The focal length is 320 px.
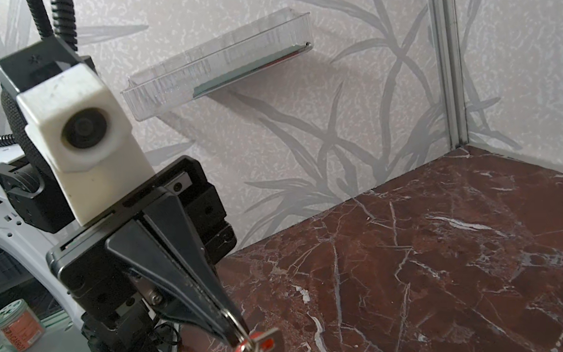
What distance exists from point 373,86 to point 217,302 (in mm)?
720

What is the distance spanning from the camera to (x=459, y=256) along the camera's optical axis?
1.635 ft

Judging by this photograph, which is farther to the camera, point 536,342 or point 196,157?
point 196,157

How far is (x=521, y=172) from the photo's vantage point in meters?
0.628

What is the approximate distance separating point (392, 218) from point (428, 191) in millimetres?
102

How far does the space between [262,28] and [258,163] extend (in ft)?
0.873

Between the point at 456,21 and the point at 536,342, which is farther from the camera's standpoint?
the point at 456,21

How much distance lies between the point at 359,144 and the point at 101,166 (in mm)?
710

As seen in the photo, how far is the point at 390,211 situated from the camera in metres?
0.654

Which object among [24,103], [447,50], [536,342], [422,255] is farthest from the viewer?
[447,50]

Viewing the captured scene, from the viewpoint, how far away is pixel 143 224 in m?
0.165

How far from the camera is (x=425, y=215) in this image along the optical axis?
0.609m

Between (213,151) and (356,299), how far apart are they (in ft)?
1.415

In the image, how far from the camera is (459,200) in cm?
61.4

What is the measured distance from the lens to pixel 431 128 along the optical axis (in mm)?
837

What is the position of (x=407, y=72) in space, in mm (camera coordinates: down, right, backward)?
(-214, 280, -785)

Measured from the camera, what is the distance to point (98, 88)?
0.401 feet

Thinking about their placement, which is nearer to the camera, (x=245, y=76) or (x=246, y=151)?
(x=245, y=76)

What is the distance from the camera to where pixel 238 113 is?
721mm

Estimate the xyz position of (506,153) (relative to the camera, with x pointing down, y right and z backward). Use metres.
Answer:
(-0.037, 0.448, -0.705)

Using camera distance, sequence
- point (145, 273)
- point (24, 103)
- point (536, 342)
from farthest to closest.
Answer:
1. point (536, 342)
2. point (145, 273)
3. point (24, 103)

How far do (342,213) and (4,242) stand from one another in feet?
1.954

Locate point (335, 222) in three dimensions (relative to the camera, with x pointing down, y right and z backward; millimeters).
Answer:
(96, 110, -686)
